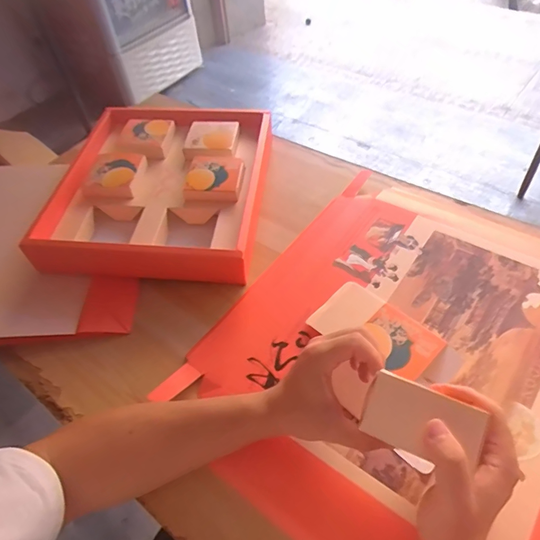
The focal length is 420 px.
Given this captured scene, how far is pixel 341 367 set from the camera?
1.466 ft

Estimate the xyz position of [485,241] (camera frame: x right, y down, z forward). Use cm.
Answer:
(29.9, -3.9, 58.9)

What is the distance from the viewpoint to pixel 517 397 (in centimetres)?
44.9

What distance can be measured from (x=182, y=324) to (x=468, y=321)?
1.213 ft

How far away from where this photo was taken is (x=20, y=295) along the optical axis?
2.022 ft

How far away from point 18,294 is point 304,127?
1798 mm

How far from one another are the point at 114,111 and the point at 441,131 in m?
1.787

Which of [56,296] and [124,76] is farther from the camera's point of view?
[124,76]

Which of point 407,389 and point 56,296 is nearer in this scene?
point 407,389

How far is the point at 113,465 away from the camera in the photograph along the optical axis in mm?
409

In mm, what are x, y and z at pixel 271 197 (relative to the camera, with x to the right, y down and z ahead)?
(3, -125, 732)

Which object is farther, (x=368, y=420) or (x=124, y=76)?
(x=124, y=76)

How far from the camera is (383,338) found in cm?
49.3

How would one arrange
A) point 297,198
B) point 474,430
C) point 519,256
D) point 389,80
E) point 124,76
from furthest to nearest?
point 389,80
point 124,76
point 297,198
point 519,256
point 474,430

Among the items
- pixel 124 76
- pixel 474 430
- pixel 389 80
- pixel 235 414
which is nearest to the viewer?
pixel 474 430

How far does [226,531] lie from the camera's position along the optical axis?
0.415 m

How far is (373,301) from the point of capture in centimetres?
55.2

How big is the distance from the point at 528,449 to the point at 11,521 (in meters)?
0.462

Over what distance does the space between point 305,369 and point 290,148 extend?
491 mm

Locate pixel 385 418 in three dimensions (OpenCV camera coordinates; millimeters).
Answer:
(92, 118, 337)

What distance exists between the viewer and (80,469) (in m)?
0.398

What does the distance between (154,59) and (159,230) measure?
1749 millimetres

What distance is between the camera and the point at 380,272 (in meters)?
0.580
